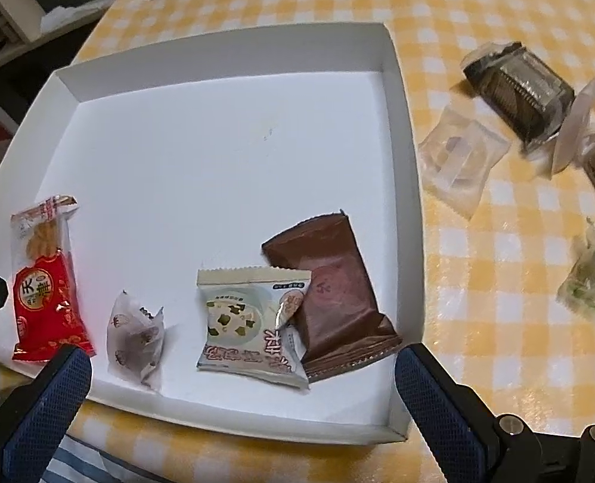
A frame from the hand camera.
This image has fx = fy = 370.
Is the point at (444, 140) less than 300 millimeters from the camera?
yep
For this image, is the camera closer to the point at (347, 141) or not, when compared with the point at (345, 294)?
nope
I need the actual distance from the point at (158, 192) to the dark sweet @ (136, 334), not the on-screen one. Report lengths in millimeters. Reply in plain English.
Around 116 millimeters, point to point.
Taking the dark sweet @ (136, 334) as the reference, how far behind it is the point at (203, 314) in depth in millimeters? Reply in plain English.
I'd say 31 millimeters.
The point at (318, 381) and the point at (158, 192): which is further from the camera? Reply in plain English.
Looks like the point at (158, 192).
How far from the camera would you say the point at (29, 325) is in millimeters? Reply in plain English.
The point at (29, 325) sits about 191 millimeters away.
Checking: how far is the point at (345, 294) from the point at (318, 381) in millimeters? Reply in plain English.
Looks like 50 millimeters.
